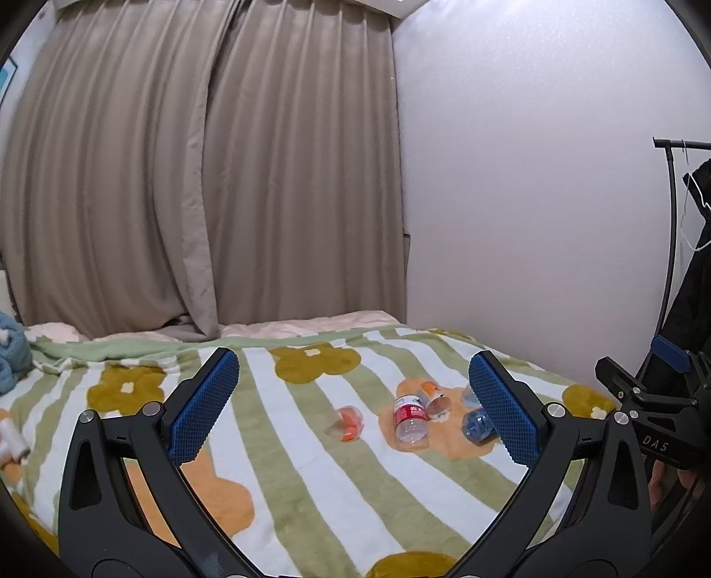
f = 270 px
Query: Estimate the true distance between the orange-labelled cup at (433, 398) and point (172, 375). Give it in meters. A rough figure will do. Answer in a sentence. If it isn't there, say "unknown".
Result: Measured point to point, the orange-labelled cup at (433, 398) and point (172, 375) are 0.66 meters apart.
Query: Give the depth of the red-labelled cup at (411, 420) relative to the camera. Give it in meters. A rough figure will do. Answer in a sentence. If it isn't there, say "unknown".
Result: From the viewpoint of this photo, the red-labelled cup at (411, 420) is 0.46 meters away.
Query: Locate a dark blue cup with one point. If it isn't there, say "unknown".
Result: (478, 424)
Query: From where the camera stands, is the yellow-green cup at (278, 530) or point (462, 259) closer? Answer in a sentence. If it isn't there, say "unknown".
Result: unknown
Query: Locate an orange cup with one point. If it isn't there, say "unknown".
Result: (346, 423)
